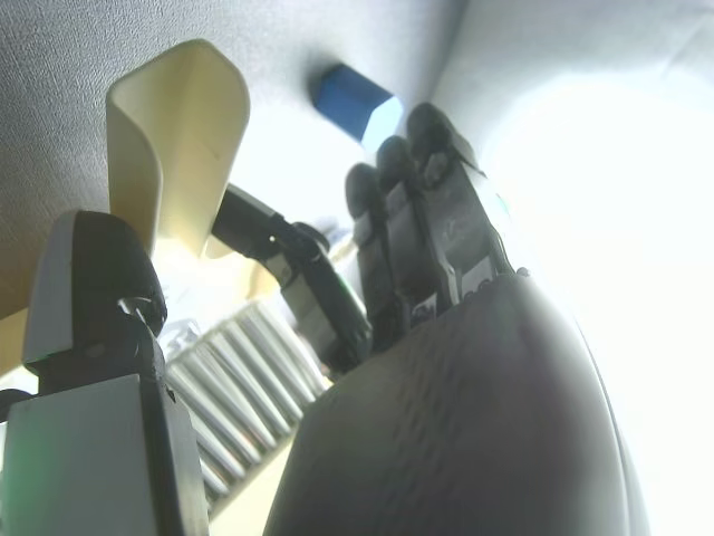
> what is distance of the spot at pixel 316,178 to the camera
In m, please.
0.252 meters
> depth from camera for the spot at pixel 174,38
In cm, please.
12.4 centimeters
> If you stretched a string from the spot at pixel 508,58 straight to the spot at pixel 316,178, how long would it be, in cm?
16.2 centimeters
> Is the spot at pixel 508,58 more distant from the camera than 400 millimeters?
Nope
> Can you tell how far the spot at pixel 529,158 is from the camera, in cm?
29.6 centimeters
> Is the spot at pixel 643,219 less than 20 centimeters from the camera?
Nope
